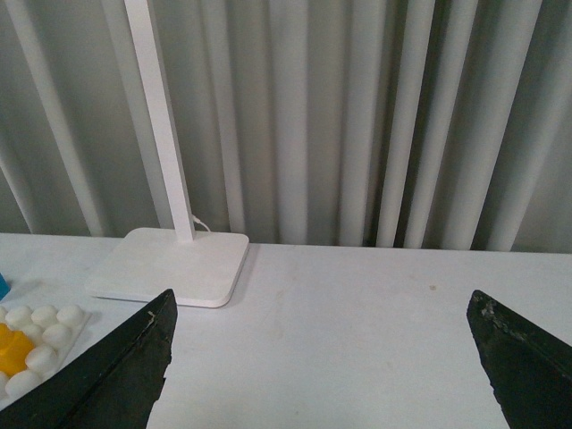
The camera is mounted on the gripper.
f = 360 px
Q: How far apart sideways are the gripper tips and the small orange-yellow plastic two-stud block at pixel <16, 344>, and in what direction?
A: Left 287 millimetres.
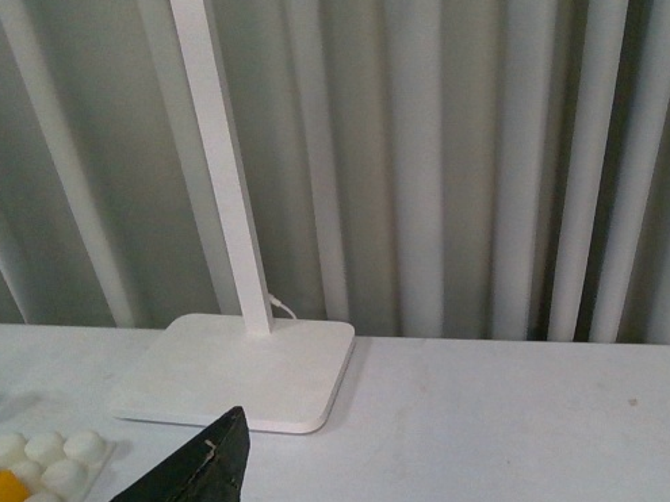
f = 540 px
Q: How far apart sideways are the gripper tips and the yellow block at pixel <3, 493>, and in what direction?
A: Left 289 millimetres.
